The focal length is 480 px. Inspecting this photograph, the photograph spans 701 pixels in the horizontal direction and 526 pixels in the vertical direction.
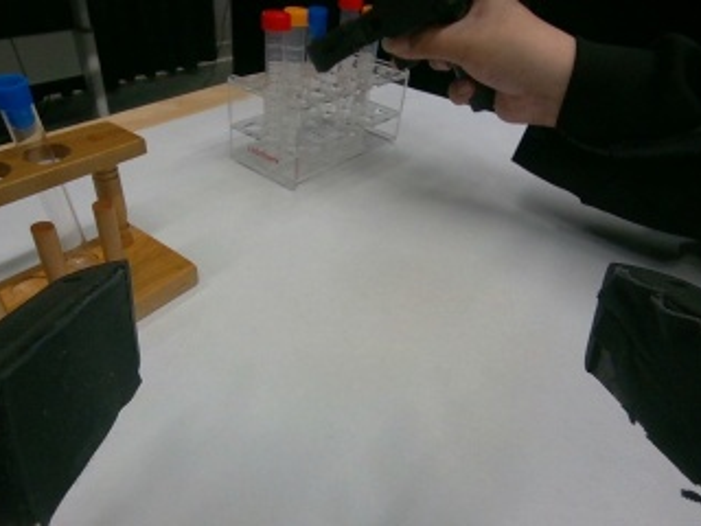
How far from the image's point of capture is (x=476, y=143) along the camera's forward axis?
1.691ft

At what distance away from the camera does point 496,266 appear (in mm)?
342

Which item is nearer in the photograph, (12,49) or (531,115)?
(531,115)

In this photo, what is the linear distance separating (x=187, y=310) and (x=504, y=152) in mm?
373

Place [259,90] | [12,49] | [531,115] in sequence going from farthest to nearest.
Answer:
[12,49], [259,90], [531,115]

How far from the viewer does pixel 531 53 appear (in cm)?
31.5

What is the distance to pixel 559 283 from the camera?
33.5 centimetres

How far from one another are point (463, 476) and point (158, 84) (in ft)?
8.17

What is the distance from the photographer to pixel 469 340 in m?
0.28

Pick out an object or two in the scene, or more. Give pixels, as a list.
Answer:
- clear rack (314,121)

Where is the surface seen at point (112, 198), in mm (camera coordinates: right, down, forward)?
(-136, -37, 262)

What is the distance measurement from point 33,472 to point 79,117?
7.167ft

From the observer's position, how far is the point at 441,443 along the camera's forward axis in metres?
0.22

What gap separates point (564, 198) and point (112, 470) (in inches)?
15.91

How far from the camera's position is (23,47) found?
4.735ft

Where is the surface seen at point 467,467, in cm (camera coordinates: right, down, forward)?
(5.2, 9.2, 21.6)

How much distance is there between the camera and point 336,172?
1.410 feet

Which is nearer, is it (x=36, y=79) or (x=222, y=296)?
(x=222, y=296)
